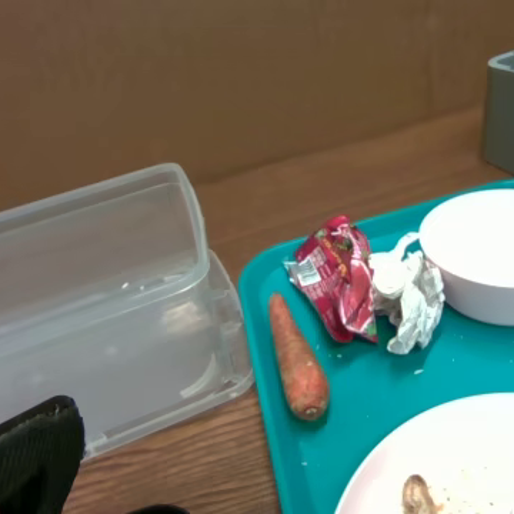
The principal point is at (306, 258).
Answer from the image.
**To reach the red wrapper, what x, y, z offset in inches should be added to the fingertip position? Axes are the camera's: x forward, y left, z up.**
(11.5, -0.8, 0.9)

